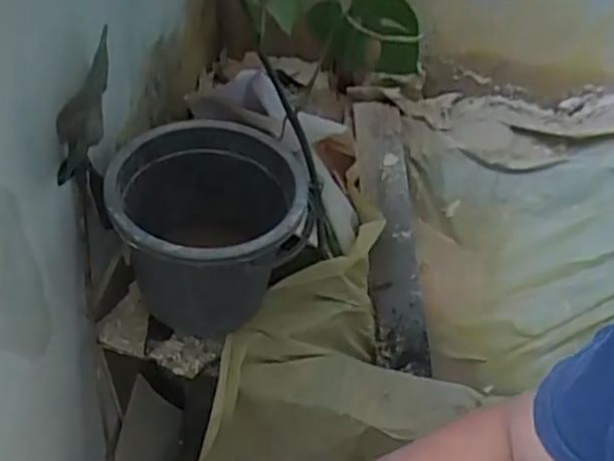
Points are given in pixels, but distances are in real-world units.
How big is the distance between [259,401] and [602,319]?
0.571 metres

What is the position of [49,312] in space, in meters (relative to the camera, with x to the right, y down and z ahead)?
(-0.377, 0.118, 0.916)

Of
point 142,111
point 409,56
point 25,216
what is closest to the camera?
point 25,216

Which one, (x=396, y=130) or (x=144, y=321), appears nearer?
(x=144, y=321)

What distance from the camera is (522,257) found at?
135.3 centimetres

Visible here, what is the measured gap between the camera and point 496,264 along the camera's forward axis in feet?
4.498

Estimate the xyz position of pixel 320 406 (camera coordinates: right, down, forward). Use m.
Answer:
(0.023, 0.288, 1.063)

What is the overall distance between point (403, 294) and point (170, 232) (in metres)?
0.460

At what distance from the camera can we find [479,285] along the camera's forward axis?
4.429 ft

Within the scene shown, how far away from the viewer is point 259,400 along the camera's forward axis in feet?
3.575

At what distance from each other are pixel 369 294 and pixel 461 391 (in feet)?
0.823

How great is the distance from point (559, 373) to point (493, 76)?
116.1 centimetres

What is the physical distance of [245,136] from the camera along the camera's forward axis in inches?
42.32

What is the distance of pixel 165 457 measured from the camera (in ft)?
5.157

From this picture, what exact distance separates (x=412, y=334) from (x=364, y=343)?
105mm

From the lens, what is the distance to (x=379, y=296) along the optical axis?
1.270 metres

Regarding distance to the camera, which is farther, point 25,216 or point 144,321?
point 144,321

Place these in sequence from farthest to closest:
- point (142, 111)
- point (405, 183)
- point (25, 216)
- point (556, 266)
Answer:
point (405, 183) → point (556, 266) → point (142, 111) → point (25, 216)

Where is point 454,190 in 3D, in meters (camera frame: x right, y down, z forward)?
(0.300, -0.078, 1.439)

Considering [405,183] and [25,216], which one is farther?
[405,183]

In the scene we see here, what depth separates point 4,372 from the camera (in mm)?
839

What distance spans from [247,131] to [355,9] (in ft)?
0.797

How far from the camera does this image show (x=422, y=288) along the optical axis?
4.302 feet
